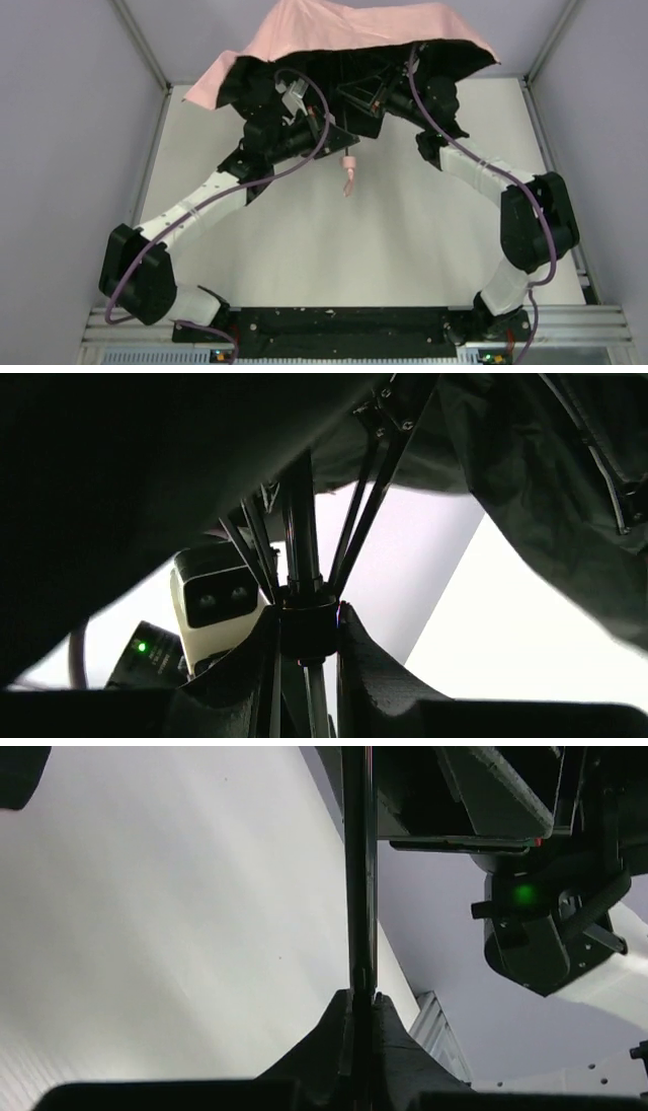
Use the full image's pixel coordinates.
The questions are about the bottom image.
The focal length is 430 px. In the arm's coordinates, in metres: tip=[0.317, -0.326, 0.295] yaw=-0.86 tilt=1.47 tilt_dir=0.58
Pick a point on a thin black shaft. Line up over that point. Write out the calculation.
Thin black shaft: pixel (358, 850)
Spot straight below the gripper: (45, 1100)
Gap right in the image ≈ -0.052 m (measured in the arm's xy plane; from this camera angle, the point appears right of the landing spot)
Gap up in the image ≈ 0.010 m
Image right, in the arm's axes = (cos(yaw), sin(yaw)) = (cos(-0.86), sin(-0.86)) = (0.652, -0.758)
Image up, in the arm's axes = (-sin(yaw), cos(yaw)) = (0.758, 0.652)
Move = gap right × image right + gap up × image up = -0.052 × (0.652, -0.758) + 0.010 × (0.758, 0.652) = (-0.026, 0.046) m
Target = tip + move = (0.317, -0.326) + (-0.026, 0.046) = (0.291, -0.280) m
Distance to move = √((-0.026)² + 0.046²) = 0.053 m
Already lined up (within 0.02 m)? 0.053 ≥ 0.02, so no
